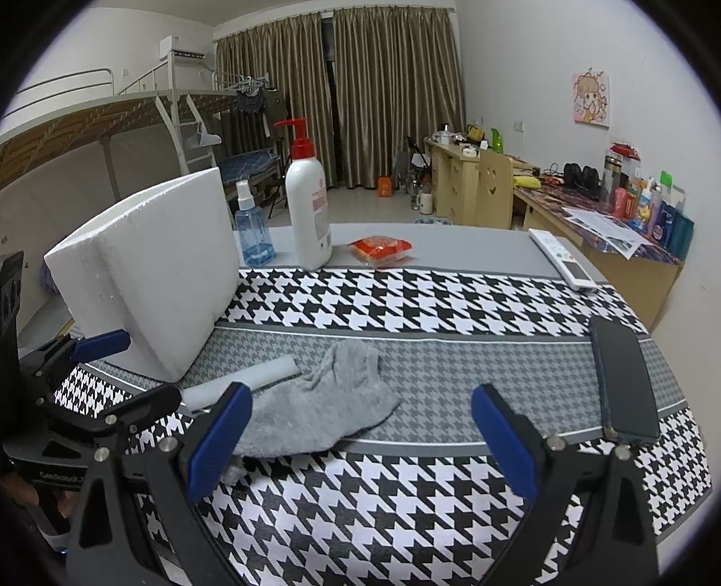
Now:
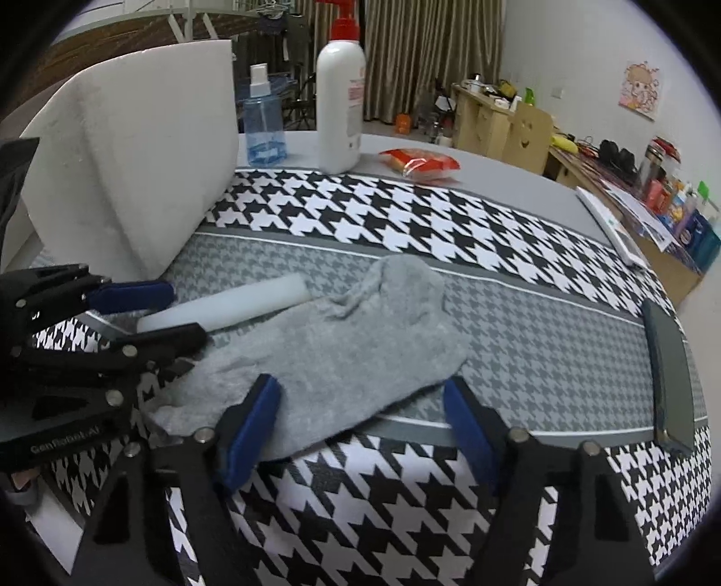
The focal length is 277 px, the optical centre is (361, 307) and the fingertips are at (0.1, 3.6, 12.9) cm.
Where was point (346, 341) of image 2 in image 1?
[313, 402]
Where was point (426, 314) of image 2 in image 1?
[365, 378]
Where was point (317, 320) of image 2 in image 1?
[295, 391]
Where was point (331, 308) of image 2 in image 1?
[304, 383]
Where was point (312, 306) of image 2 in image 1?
[292, 382]
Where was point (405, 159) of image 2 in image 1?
[366, 249]
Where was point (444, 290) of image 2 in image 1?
[392, 355]
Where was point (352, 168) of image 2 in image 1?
[326, 262]
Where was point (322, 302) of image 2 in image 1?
[299, 379]
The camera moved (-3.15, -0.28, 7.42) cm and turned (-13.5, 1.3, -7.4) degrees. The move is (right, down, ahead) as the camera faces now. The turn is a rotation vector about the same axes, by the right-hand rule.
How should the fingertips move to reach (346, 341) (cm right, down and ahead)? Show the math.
Match in image 1: (313, 402)
Lens distortion: too large to triangulate
Depth ~ 13.0 cm
Right of the camera = (x - centre x) * depth / focal length = (346 - 361) * 13.0 / 277 = -0.7 cm
Down from the camera = (y - centre y) * depth / focal length = (341 - 307) * 13.0 / 277 = 1.6 cm
Offset = (right, down, depth) - fingertips = (-0.7, 1.6, 13.0) - (0.1, 3.6, 12.9) = (-0.8, -2.0, 0.1) cm
Between the fingers? no
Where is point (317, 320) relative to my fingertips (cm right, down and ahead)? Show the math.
Match in image 1: (295, 391)
Lens distortion: too large to triangulate
Depth ~ 13.6 cm
Right of the camera = (x - centre x) * depth / focal length = (317 - 361) * 13.6 / 277 = -2.2 cm
Down from the camera = (y - centre y) * depth / focal length = (320 - 307) * 13.6 / 277 = 0.6 cm
Offset = (right, down, depth) - fingertips = (-2.2, 0.6, 13.6) - (0.1, 3.6, 12.9) = (-2.3, -3.0, 0.7) cm
Between the fingers? no
